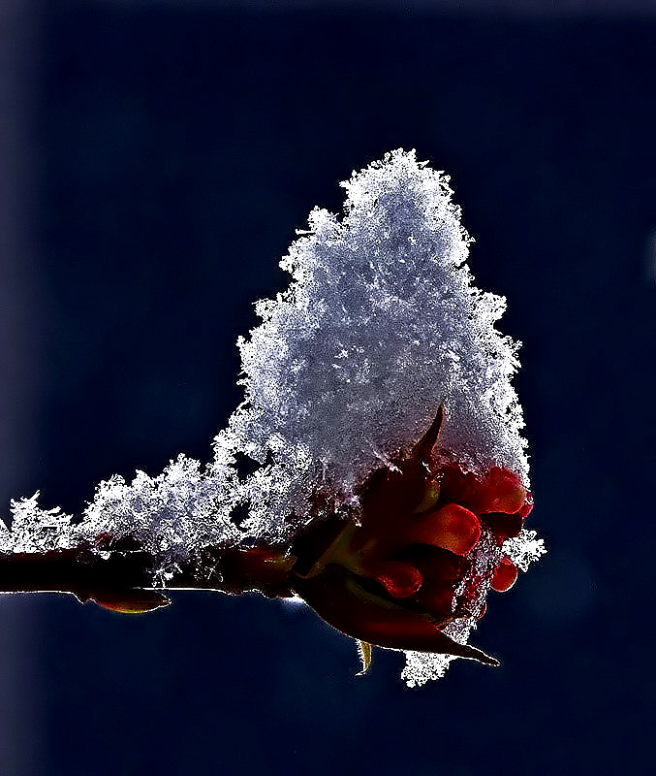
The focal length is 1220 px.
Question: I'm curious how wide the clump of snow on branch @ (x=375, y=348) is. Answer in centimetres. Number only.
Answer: 2.2

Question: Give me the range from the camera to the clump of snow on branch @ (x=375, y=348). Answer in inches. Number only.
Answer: 3.8

